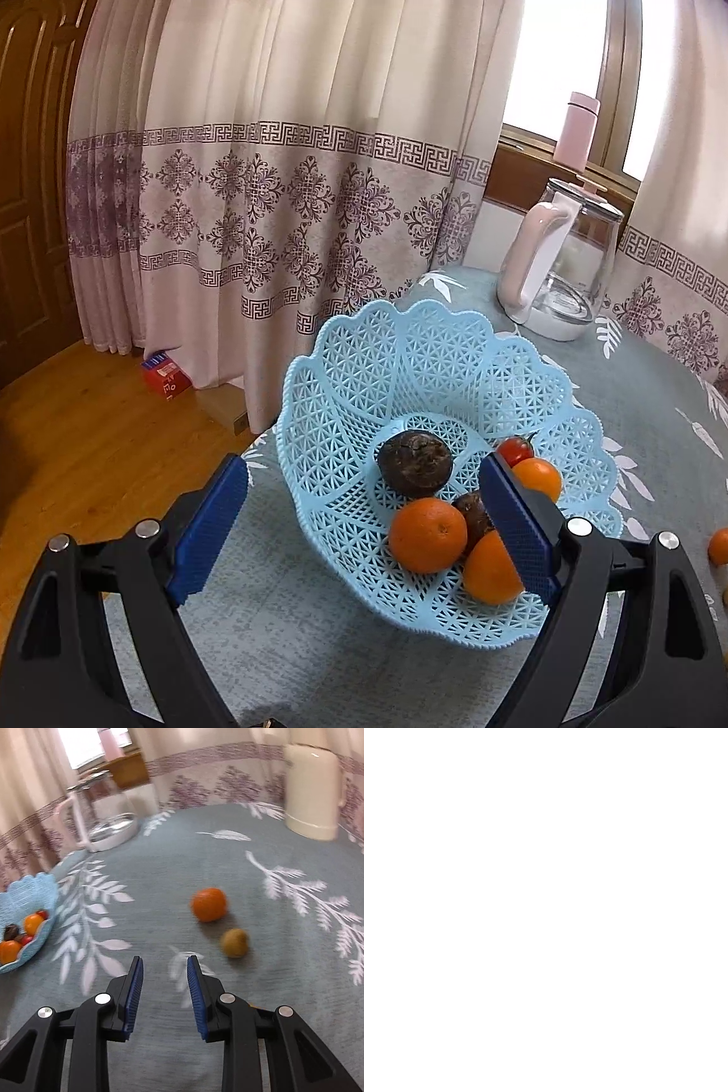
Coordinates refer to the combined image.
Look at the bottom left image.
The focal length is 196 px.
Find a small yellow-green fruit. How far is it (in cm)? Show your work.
Position in the image: (235, 942)
Edge pixels: (234, 928), (234, 959)
Size in pixels = 959 - 928 = 31 px
Actual size ~ 2.8 cm
Distance from the camera = focal length * actual size / size in pixels = 196 * 2.8 / 31 = 17.7 cm
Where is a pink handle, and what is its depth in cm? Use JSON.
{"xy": [78, 820], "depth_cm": 40.2}
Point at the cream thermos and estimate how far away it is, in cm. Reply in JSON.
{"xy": [313, 791], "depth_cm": 22.1}
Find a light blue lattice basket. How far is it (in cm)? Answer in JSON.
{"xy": [8, 906], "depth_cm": 31.2}
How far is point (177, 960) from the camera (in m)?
0.191
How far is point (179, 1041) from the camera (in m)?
0.133
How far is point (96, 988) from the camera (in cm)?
18.9
